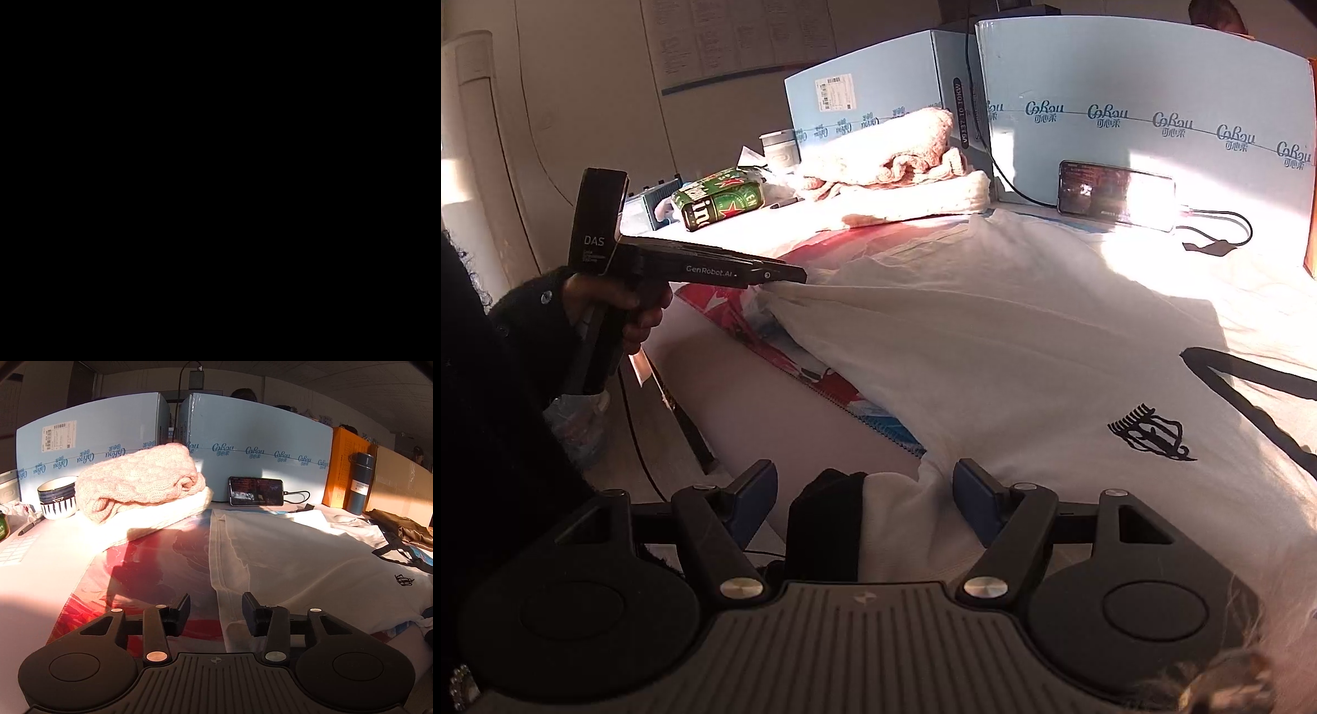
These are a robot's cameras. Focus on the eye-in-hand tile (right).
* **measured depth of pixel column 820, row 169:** 481 millimeters
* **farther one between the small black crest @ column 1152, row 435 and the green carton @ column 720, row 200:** the green carton
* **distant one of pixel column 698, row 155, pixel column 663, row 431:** pixel column 698, row 155
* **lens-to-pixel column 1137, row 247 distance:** 330 millimeters
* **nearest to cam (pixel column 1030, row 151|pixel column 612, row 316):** pixel column 612, row 316
